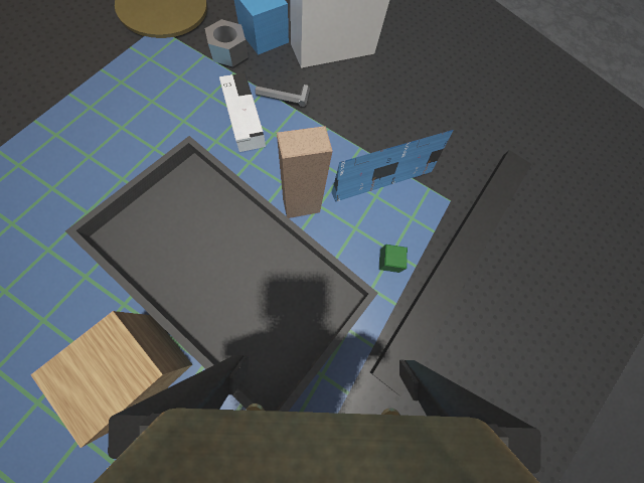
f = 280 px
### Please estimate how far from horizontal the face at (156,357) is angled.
89 degrees

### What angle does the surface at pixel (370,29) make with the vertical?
0 degrees

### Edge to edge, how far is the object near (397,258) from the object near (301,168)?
66 millimetres

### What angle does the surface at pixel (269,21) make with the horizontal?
90 degrees

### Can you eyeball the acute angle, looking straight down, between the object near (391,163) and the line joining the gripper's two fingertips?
22 degrees

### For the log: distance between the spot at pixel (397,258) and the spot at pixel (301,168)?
113 millimetres

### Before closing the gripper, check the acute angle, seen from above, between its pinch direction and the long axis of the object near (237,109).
71 degrees

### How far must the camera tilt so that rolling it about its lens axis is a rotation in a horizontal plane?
19 degrees

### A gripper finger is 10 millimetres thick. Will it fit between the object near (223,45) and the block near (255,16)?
no

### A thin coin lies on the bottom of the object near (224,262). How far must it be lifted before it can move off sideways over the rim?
15 millimetres

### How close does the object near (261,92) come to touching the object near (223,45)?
42 millimetres

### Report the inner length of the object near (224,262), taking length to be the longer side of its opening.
207 millimetres

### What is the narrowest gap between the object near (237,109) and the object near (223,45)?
32 millimetres

